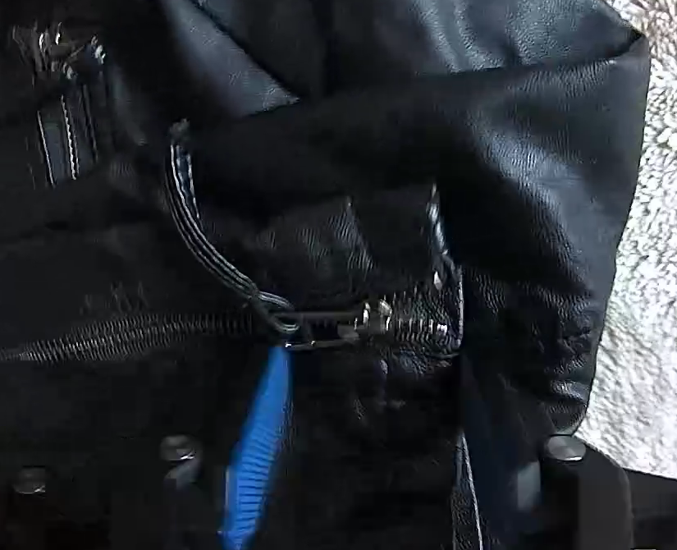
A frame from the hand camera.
closest to cam between the black leather jacket at (455, 58) and the spot at pixel (665, 346)? Reply in plain English. The black leather jacket at (455, 58), it seems.
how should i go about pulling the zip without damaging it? hold the fabric flat near the end and pull the tab gently along the line of the teeth.
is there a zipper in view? yes, there is
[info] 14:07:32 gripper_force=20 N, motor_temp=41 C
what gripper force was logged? 20 N
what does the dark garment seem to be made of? it looks like leather or a shiny imitation of it.
